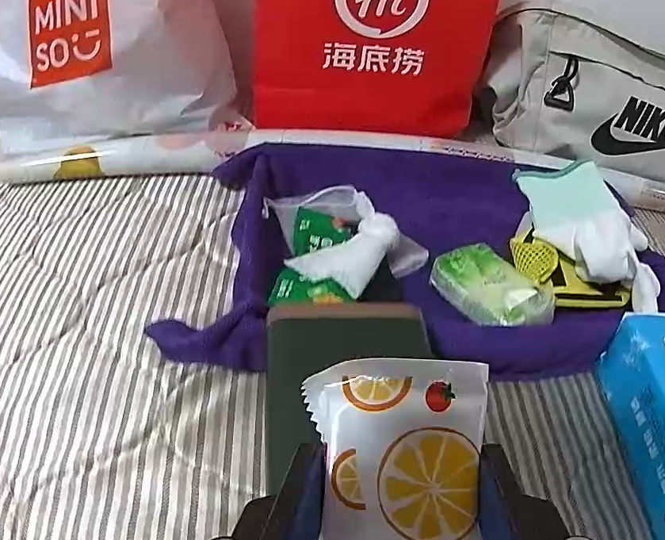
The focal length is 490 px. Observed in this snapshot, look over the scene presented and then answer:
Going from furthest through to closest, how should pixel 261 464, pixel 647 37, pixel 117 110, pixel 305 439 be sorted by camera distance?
pixel 647 37 → pixel 117 110 → pixel 261 464 → pixel 305 439

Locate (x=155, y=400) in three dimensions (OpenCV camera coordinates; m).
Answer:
(-0.104, 0.072, 0.263)

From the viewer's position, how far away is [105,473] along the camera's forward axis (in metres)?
0.23

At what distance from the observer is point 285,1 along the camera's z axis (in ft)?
1.32

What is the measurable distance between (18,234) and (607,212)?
48.0cm

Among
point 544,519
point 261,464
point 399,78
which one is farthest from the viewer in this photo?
point 399,78

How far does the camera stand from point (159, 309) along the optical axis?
0.32 m

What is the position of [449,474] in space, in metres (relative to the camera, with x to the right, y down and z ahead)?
(0.027, 0.048, 0.105)

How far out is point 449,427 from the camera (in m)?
0.11

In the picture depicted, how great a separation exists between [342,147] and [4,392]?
32.4 cm

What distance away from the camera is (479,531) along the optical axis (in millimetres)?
101

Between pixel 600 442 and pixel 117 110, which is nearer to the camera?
pixel 600 442

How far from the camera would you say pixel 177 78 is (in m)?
0.40

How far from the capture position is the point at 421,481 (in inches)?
4.12

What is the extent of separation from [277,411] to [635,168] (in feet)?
1.61

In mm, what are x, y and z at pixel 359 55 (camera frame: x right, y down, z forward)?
(20, -209, 443)

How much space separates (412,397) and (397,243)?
0.26 m

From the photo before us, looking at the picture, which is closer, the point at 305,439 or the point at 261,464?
the point at 305,439

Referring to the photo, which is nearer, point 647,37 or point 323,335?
point 323,335

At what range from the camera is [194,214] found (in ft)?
1.29

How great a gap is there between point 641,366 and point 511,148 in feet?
1.07

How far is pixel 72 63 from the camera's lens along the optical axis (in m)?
0.35

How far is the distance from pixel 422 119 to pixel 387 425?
1.430 ft
